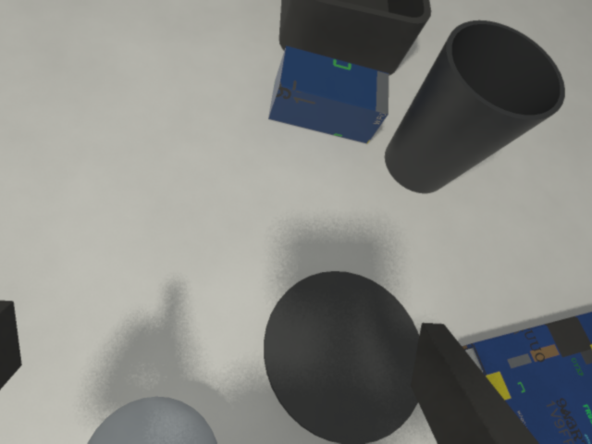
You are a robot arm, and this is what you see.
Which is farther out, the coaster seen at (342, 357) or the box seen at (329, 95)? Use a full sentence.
Of the coaster seen at (342, 357) and the box seen at (329, 95), the more remote from the camera is the box.
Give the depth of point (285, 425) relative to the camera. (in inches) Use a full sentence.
From where the picture was taken, point (285, 425) is about 9.1 in away.
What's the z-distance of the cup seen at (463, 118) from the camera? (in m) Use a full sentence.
The distance between the lens and the cup seen at (463, 118) is 0.245 m.
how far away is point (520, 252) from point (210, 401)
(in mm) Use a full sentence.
In the real scene, point (210, 401) and point (520, 252) are separated by 230 mm, point to point.
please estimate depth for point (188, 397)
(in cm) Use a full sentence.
From the lens, point (188, 397) is about 22.4 cm away.
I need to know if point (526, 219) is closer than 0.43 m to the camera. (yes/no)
yes
